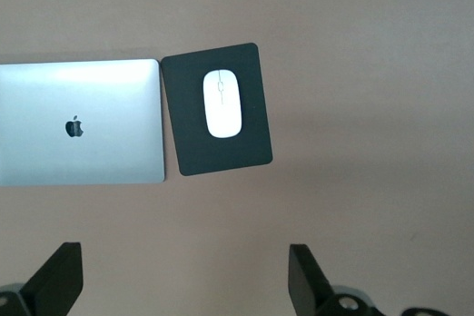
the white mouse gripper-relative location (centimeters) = right 3, up 10 and forward 42
